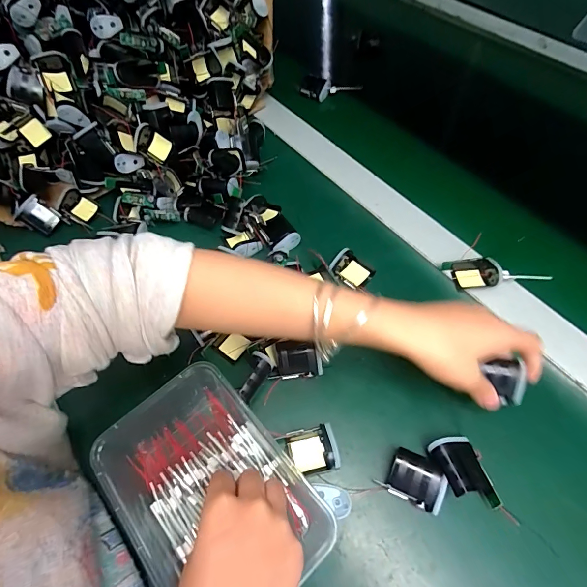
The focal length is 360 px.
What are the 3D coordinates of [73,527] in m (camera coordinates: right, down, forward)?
(-0.137, 0.146, 0.226)

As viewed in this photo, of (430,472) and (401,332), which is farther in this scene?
(430,472)

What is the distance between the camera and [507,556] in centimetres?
26.8

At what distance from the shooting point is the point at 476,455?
293mm

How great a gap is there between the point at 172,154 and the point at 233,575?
0.421 metres

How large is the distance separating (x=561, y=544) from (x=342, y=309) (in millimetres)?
241

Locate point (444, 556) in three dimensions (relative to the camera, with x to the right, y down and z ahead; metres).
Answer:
(0.113, 0.198, 0.271)

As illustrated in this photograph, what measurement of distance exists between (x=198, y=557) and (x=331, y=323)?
0.159 metres

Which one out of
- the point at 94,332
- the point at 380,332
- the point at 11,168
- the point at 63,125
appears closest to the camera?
the point at 94,332

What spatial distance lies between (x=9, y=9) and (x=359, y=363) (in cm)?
50.7

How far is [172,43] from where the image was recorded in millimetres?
448

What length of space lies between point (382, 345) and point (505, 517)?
0.172m

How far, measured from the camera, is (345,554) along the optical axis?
27.3cm

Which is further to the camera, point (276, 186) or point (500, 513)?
point (276, 186)

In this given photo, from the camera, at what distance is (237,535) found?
0.678 feet

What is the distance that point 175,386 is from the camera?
334mm

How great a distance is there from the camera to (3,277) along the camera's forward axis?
20.5cm

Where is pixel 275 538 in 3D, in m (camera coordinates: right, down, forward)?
(-0.011, 0.143, 0.211)

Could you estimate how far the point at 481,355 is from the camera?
0.268 meters

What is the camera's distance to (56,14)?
1.341ft

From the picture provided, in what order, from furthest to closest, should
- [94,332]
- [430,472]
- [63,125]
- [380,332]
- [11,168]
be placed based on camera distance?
[11,168] → [63,125] → [430,472] → [380,332] → [94,332]

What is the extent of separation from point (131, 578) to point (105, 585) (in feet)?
0.054
